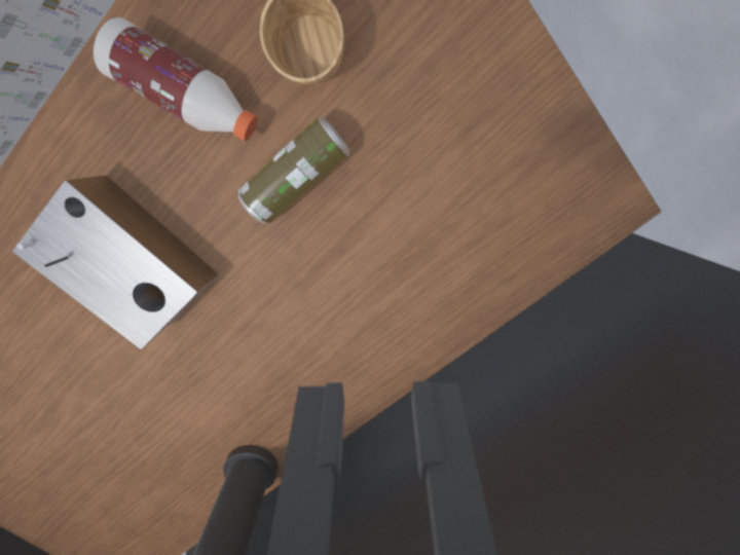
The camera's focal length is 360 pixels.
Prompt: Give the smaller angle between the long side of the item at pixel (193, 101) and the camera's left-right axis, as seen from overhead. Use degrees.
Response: 30

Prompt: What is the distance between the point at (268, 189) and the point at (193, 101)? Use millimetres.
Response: 111

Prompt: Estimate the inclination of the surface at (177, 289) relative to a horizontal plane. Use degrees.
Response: 0

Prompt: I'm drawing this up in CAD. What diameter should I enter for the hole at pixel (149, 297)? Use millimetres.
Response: 41

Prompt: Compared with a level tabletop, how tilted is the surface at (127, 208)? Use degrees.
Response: 90

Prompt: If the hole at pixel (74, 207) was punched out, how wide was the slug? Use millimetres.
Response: 24

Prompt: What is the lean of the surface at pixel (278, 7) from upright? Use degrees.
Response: 4

